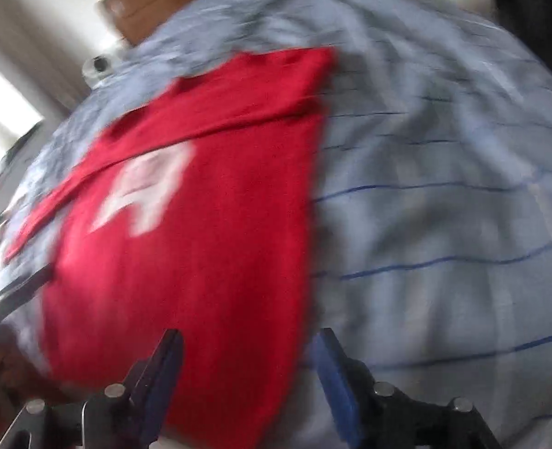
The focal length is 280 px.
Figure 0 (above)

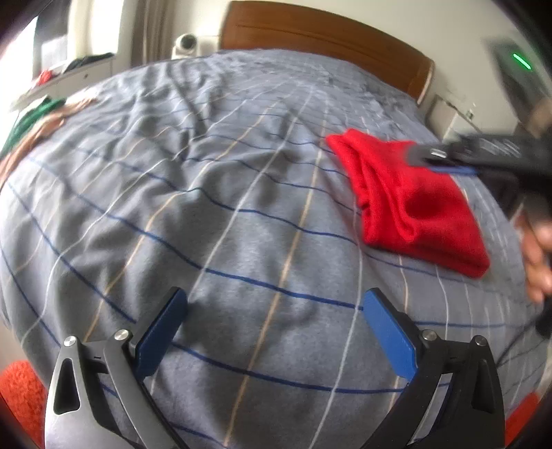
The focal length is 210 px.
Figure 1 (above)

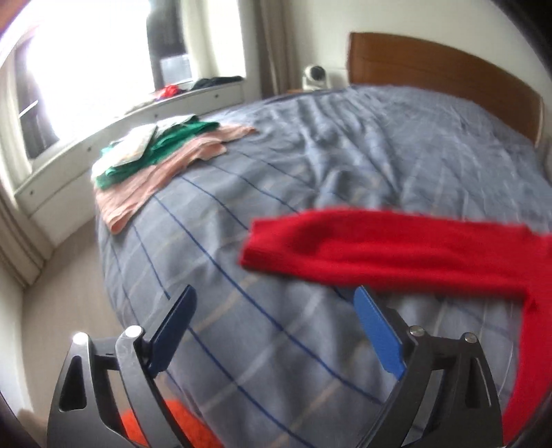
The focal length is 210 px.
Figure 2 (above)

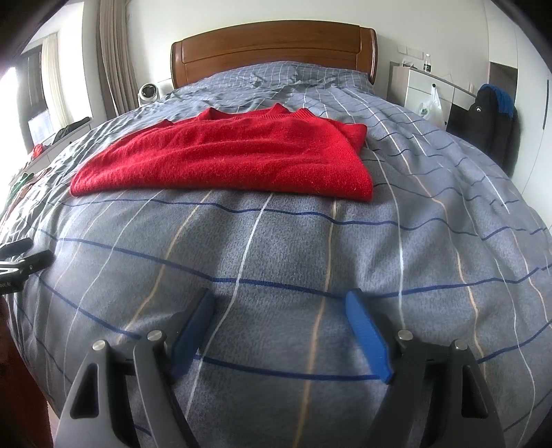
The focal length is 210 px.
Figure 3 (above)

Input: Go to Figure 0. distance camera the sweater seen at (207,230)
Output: 20.0 cm
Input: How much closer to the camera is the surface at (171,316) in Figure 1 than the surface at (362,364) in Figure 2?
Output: 2.5 cm
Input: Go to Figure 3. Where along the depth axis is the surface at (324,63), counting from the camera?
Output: 122.8 cm
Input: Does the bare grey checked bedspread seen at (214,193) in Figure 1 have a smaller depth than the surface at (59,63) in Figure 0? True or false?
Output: True
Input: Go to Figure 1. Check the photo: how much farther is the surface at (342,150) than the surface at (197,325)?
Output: 14.9 cm
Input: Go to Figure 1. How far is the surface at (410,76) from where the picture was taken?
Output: 114.3 cm
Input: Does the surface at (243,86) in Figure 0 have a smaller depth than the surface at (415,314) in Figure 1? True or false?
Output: False
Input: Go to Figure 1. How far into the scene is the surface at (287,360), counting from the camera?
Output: 9.9 cm
